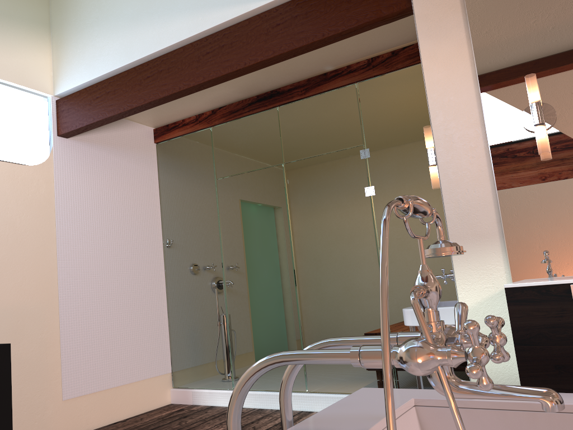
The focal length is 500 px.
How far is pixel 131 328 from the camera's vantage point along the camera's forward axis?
409 cm

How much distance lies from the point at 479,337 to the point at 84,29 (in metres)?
3.92

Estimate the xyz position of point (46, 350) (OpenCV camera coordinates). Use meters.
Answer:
(-1.67, 0.80, 3.44)

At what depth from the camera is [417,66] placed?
11.3ft

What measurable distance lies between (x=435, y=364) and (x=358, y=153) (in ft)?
10.2

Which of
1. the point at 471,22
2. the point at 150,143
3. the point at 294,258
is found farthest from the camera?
the point at 150,143

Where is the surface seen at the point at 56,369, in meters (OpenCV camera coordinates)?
(-1.62, 0.95, 3.49)

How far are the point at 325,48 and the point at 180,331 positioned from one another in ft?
8.64

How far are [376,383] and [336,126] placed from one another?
6.20 ft

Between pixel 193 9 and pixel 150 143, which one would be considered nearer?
pixel 193 9

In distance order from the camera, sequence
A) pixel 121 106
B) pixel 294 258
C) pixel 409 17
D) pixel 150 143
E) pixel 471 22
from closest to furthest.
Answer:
pixel 471 22
pixel 409 17
pixel 121 106
pixel 294 258
pixel 150 143

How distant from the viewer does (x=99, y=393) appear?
376cm

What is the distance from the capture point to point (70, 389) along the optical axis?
3557 millimetres

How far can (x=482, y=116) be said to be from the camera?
219 centimetres

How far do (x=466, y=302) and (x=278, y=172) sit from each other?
2128 millimetres

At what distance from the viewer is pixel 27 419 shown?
3272 mm

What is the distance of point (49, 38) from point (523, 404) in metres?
4.20

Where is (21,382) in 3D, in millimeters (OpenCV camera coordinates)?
(-1745, 970, 3266)

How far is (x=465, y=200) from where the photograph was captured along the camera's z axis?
7.17 ft

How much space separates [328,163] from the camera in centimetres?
373

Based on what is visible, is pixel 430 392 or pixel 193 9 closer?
pixel 430 392

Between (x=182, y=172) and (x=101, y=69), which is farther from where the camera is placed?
(x=182, y=172)

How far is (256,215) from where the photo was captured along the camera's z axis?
402 centimetres
